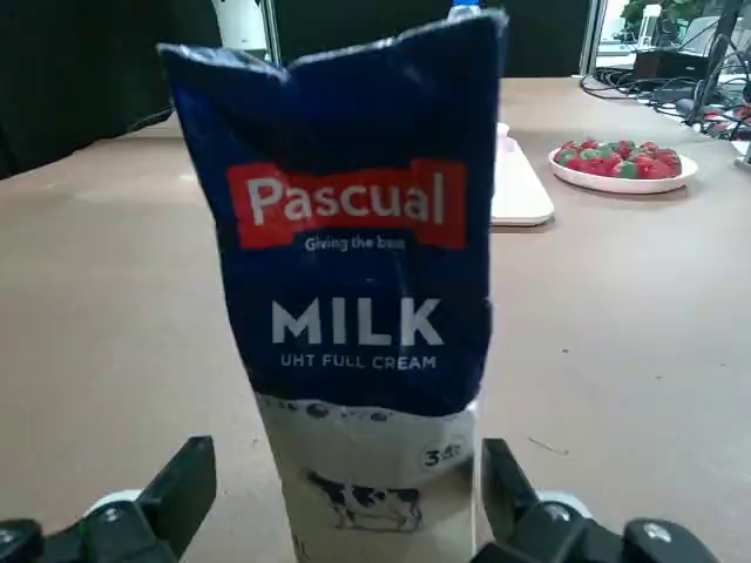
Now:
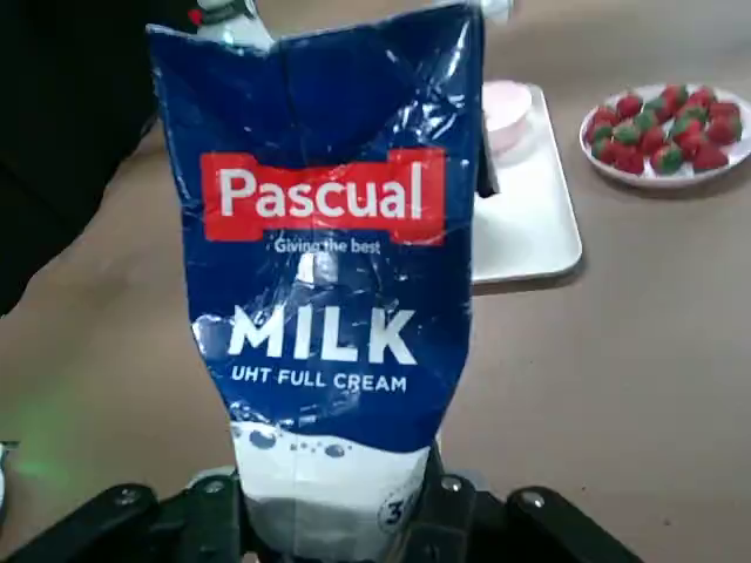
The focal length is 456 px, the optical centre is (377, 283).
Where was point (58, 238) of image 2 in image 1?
[2, 169]
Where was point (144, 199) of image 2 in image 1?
[116, 159]
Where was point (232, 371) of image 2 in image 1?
moved
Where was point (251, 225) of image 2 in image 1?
moved
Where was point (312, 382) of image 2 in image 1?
moved
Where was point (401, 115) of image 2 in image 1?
moved
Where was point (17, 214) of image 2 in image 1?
out of view
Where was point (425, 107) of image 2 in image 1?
moved
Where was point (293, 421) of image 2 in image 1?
moved
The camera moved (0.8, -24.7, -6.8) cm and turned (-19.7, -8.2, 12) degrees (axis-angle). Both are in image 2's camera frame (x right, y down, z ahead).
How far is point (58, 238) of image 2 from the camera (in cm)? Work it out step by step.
In image 1: (2, 169)
Lens distortion: small
With the camera's turn undone = (2, 169) rotated by (19.7, 8.2, -12) degrees = (33, 85)
Disparity in y = 85 − 238 = -153 px
Pixels from centre = 85 − 283 = -198 px
Depth = (focal length × move down − pixels from centre × move ahead) / disparity = (456 × (-24.7) − (-198) × (-6.8)) / (-153) = (-11263.2 − 1346.4) / (-153) = -12609.6 / (-153) = 82.4 cm
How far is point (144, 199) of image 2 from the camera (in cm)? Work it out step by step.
In image 1: (116, 159)
Lens distortion: small
With the camera's turn undone = (116, 159) rotated by (19.7, 8.2, -12) degrees = (130, 44)
Disparity in y = 44 − 199 = -155 px
Pixels from centre = 44 − 283 = -239 px
Depth = (focal length × move down − pixels from centre × move ahead) / disparity = (456 × (-24.7) − (-239) × (-6.8)) / (-155) = (-11263.2 − 1625.2) / (-155) = -12888.4 / (-155) = 83.2 cm
